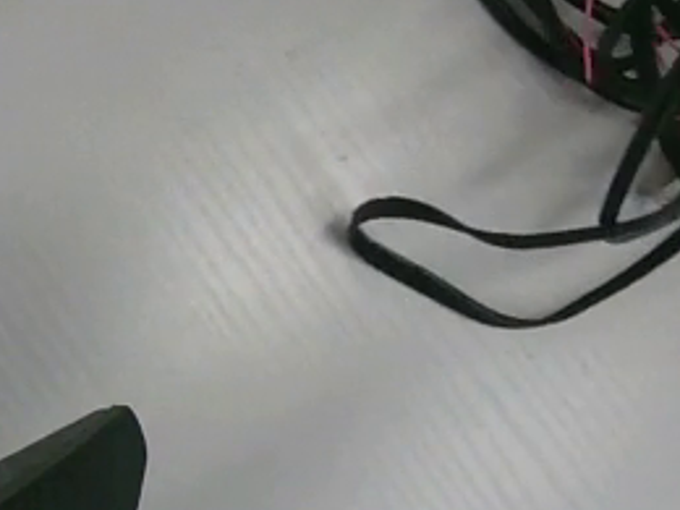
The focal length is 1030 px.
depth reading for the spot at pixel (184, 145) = 29 centimetres.
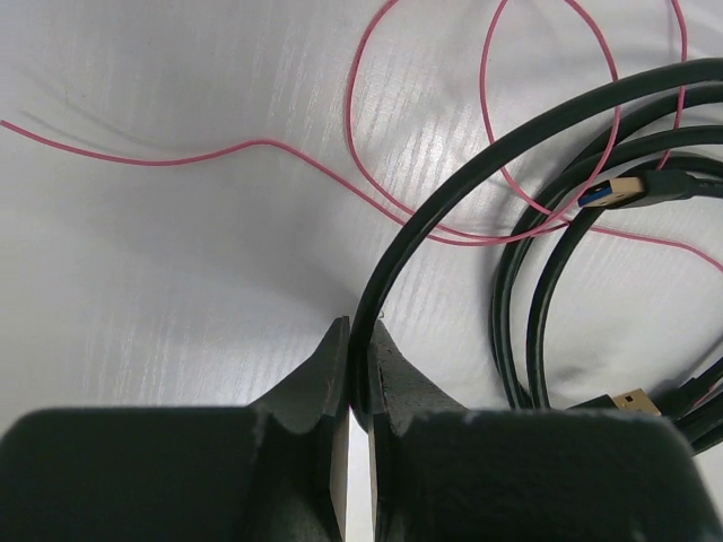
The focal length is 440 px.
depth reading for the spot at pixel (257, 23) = 11 centimetres.
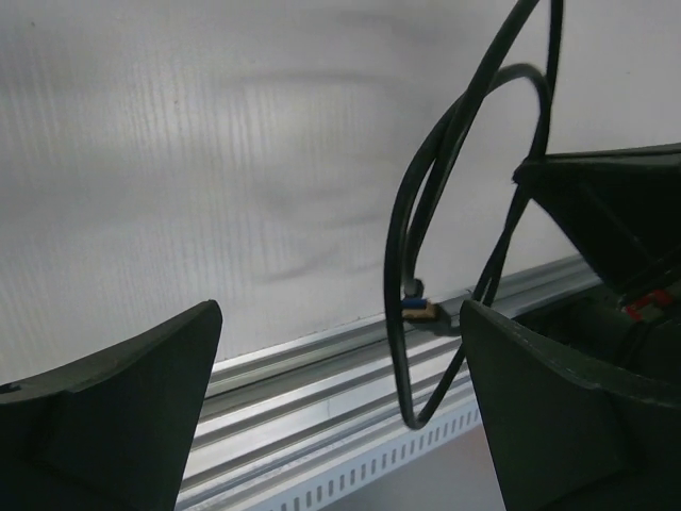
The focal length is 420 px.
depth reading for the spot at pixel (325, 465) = 35 centimetres.
